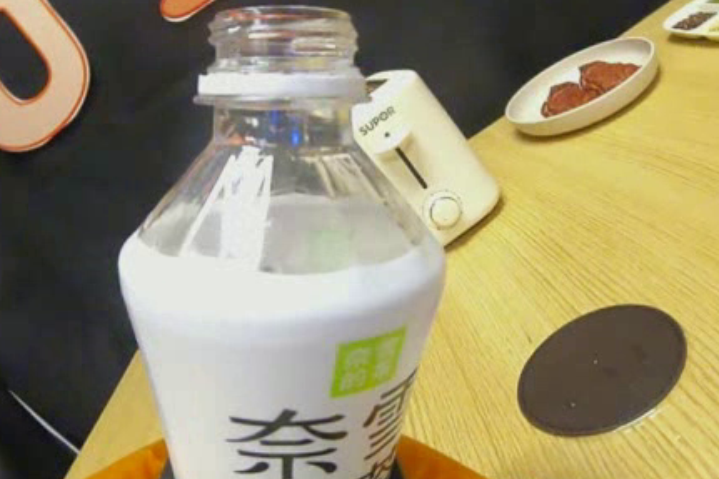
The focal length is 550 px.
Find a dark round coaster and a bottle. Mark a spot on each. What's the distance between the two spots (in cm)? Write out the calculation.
Dark round coaster: pixel (598, 376), depth ≈ 20.4 cm
Bottle: pixel (279, 259), depth ≈ 8.1 cm
Difference across the image ≈ 15.9 cm
Depth difference = 20.4 - 8.1 = 12.3 cm
Total distance = √(difference across the image² + depth difference²) = √(15.9² + 12.3²) = 20.1 cm
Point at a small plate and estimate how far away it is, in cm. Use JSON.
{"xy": [621, 50], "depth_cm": 50.6}
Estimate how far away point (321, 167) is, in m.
0.090
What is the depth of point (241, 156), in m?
0.090
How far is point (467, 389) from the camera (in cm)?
25.4
